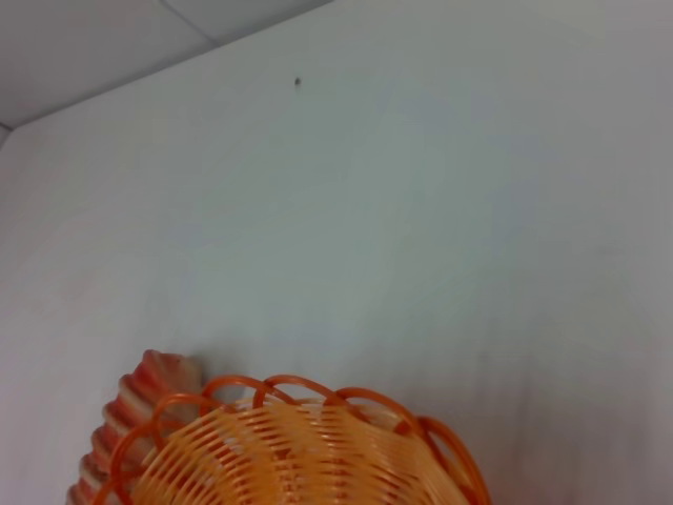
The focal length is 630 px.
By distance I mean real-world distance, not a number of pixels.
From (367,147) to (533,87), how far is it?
95 mm

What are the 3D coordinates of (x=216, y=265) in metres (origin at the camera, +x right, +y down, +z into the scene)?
(-0.080, 0.007, 0.400)

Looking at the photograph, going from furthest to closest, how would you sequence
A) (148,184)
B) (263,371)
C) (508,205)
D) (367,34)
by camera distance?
(148,184) > (367,34) > (263,371) > (508,205)

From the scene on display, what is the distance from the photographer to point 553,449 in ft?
0.73

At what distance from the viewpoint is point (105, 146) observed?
0.58m

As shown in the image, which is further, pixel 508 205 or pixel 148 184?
pixel 148 184

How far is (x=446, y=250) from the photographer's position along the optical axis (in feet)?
0.94

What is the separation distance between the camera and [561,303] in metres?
0.24

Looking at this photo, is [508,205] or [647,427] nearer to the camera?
[647,427]

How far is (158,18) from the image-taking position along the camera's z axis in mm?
487

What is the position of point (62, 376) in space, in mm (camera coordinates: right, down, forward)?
(-206, 90, 473)

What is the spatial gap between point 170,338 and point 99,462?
0.09 meters

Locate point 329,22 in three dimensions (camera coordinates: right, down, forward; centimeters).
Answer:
(-0.9, -15.1, 41.8)

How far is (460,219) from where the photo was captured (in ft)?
0.94

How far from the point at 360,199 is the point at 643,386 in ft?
0.56

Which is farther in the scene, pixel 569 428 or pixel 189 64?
pixel 189 64

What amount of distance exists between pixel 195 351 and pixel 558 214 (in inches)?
8.92

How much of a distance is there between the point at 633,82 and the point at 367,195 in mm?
134

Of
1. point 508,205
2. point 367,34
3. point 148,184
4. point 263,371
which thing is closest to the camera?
point 508,205

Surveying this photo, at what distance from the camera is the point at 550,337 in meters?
0.24

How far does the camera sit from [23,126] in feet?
2.47

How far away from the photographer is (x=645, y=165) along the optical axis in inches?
9.49
